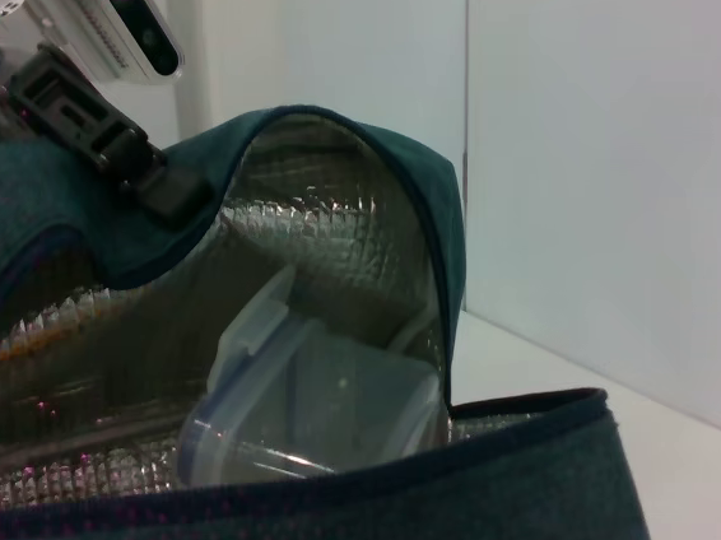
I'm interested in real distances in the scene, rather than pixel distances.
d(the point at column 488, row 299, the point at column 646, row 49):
246 millimeters
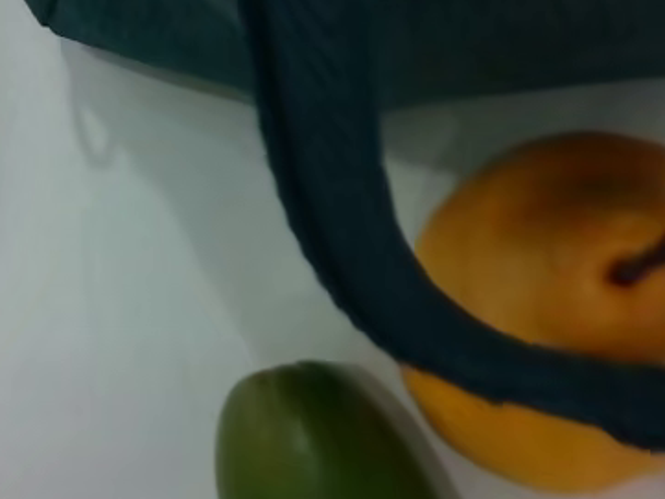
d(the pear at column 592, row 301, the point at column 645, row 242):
15 millimeters
